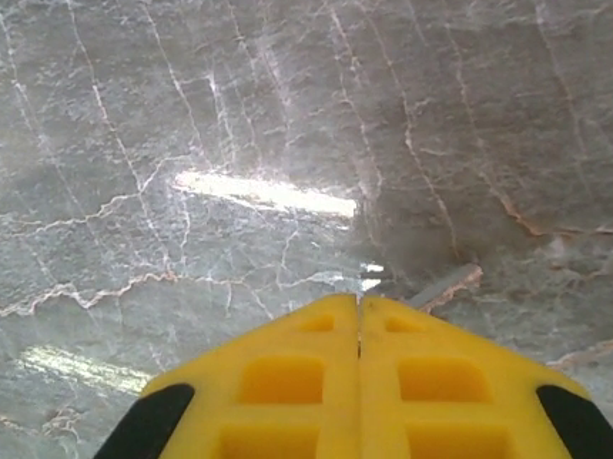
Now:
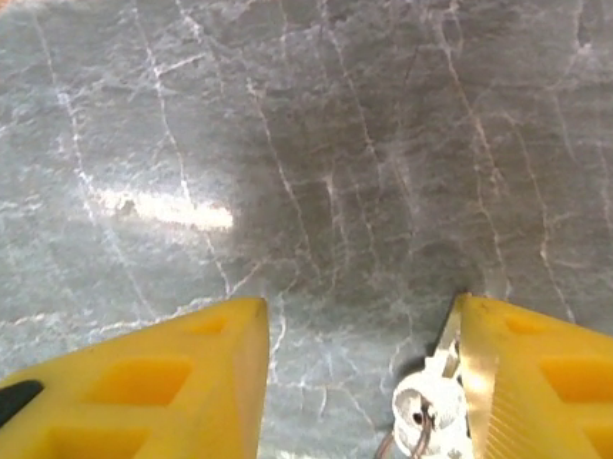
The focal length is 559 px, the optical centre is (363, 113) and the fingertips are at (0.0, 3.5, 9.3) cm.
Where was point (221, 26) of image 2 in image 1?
out of view
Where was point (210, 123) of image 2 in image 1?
[110, 30]
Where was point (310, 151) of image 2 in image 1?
[192, 51]
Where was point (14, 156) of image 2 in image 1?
out of view
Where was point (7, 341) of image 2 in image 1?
out of view
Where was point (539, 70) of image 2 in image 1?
out of view
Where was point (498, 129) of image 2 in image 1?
[351, 17]
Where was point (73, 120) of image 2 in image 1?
[7, 36]
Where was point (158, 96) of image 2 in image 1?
[69, 9]
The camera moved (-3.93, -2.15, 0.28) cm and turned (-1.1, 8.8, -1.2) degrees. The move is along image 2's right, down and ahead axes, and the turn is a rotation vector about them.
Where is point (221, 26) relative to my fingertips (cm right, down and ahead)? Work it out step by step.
Match in image 1: out of view, so can't triangulate
Depth ≈ 9.4 cm
Right of the camera = (x − centre x) × depth / focal length = (221 − 363) × 9.4 / 559 = -2.4 cm
Down from the camera = (y − centre y) × depth / focal length = (26 − 113) × 9.4 / 559 = -1.5 cm
Offset = (right, down, depth) − fingertips = (-2.4, -1.5, 9.4) − (0.0, 3.5, 9.3) = (-2.4, -5.0, 0.1) cm
Would the fingertips close on that exact spot? no
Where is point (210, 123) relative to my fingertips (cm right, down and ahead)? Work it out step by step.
Match in image 1: (110, 30)
Lens distortion: small
Without the rotation = (110, 30) rotated by (1.1, -8.8, 1.2) degrees = (-1, 4)
Parallax in x = -1 − 210 = -211 px
Pixels from centre = -1 − 363 = -364 px
Depth = (focal length × move right − pixels from centre × move ahead) / parallax = (559 × (-3.93) − (-364) × 0.28) / (-211) = (-2196.87 − (-101.92)) / (-211) = -2094.95 / (-211) = 9.9 cm
Right of the camera = (x − centre x) × depth / focal length = (210 − 363) × 9.9 / 559 = -2.7 cm
Down from the camera = (y − centre y) × depth / focal length = (123 − 113) × 9.9 / 559 = 0.2 cm
Offset = (right, down, depth) − fingertips = (-2.7, 0.2, 9.9) − (0.0, 3.5, 9.3) = (-2.7, -3.3, 0.6) cm
Would the fingertips close on that exact spot? no
